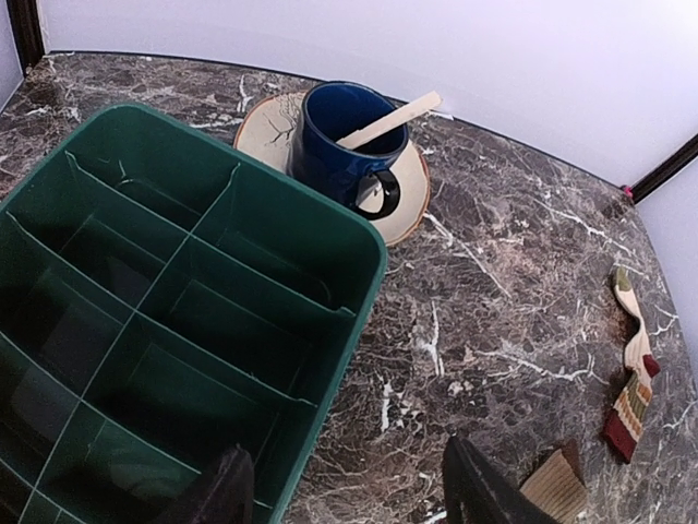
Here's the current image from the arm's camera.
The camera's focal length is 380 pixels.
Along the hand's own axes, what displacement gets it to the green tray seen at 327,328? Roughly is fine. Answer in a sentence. Measured from the fingertips in the gripper's frame, the green tray seen at 327,328 lies 1 cm to the left, 6 cm down and 15 cm forward.
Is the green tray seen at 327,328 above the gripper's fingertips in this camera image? Yes.
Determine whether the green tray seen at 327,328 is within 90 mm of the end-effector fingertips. No
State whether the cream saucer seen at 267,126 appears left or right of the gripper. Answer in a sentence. Relative to the gripper, the cream saucer seen at 267,126 is on the left.
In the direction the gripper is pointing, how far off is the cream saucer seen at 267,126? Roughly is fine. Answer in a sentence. Measured along the approach axis, the fingertips are short of the cream saucer seen at 267,126 by 32 cm.
